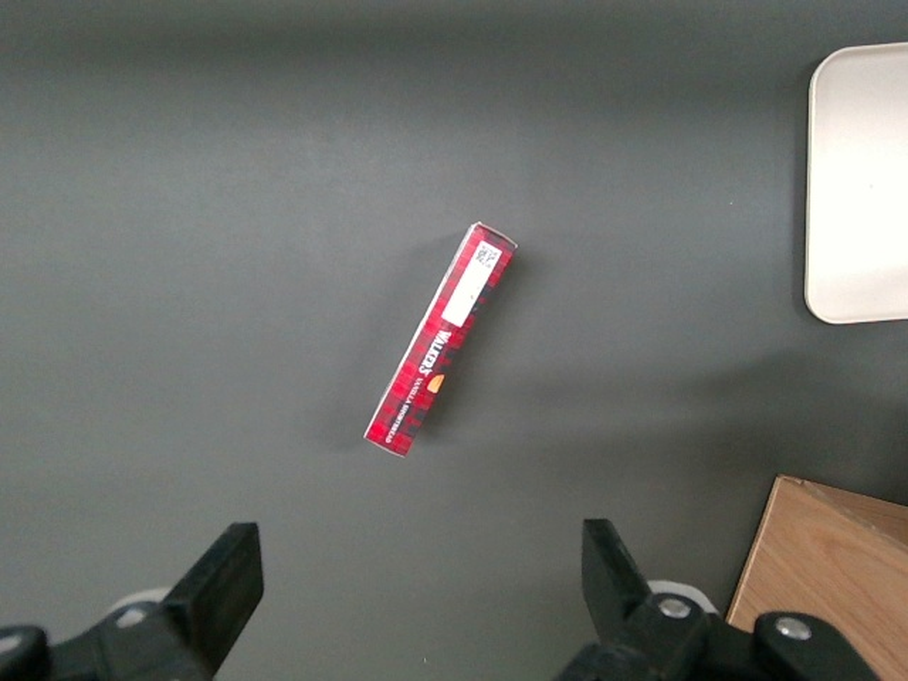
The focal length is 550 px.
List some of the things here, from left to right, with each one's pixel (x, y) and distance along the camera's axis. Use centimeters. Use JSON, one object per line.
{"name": "red plaid cookie box", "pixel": [484, 253], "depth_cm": 45.4}
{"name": "white plastic tray", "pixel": [857, 256], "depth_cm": 54.4}

